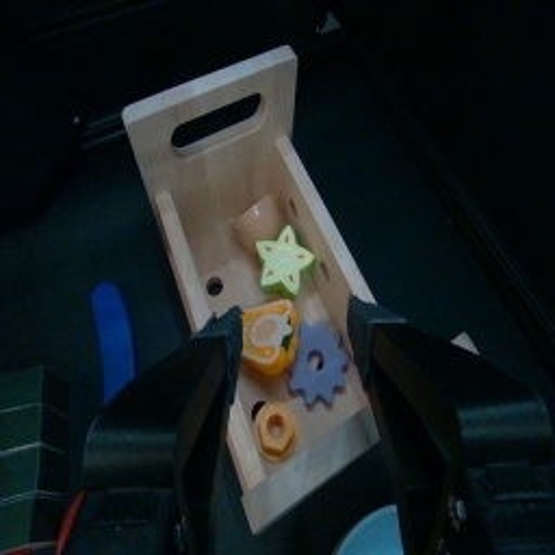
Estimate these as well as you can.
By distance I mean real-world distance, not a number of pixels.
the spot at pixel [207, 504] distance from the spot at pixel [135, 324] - 22.6 cm
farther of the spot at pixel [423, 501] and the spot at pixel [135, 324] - the spot at pixel [135, 324]
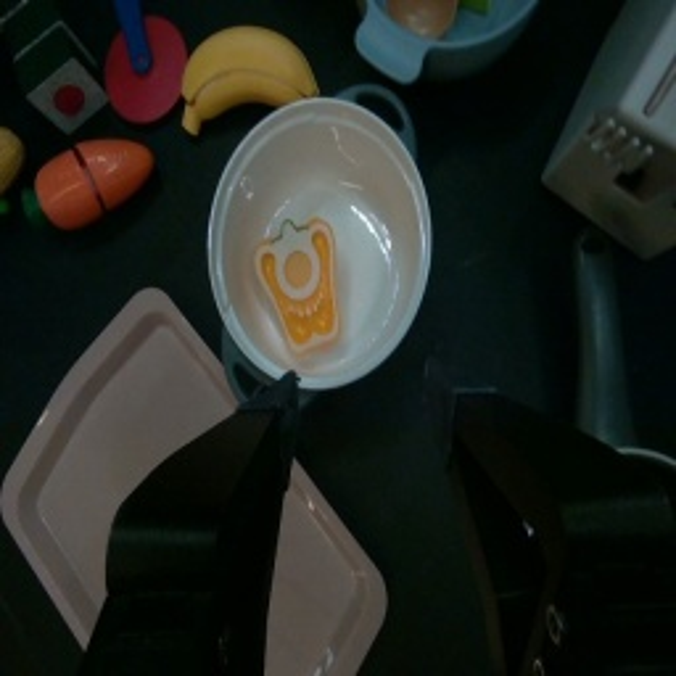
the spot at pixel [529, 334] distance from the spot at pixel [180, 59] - 25.4 cm
